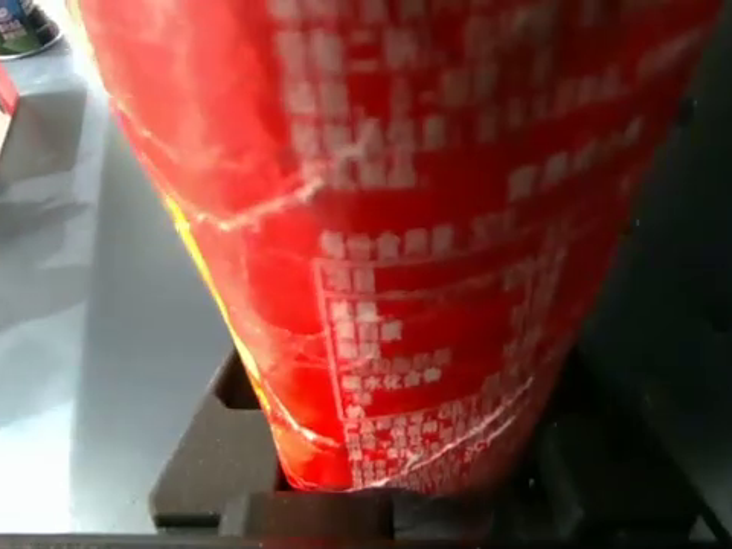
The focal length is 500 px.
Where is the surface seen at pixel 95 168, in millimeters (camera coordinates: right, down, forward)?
(-162, -63, 294)

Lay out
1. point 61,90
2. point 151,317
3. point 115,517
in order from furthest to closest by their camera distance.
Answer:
point 61,90 > point 151,317 > point 115,517

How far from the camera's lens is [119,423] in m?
0.191

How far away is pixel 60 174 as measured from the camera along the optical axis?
0.955 ft

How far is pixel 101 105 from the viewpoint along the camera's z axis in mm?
339

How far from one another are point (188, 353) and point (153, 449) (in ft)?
0.135

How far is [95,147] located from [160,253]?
11.4 cm

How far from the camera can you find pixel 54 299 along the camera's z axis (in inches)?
9.09

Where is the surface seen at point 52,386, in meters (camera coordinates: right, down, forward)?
(-0.129, 0.046, 0.202)

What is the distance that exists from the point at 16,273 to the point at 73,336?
2.23 inches

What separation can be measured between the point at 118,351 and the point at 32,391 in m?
0.035

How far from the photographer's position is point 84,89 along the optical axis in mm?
356

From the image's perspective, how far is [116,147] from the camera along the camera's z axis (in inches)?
12.11

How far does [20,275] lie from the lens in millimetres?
241

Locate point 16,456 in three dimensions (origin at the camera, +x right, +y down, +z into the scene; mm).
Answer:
(-131, 68, 183)

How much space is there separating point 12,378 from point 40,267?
0.207 feet

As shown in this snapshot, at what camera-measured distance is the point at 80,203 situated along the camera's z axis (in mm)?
274

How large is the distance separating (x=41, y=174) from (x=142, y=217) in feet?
0.270

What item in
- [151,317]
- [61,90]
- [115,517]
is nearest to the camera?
[115,517]

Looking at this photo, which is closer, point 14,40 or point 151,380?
point 151,380

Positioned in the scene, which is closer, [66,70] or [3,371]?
[3,371]

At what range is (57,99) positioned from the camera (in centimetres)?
34.8
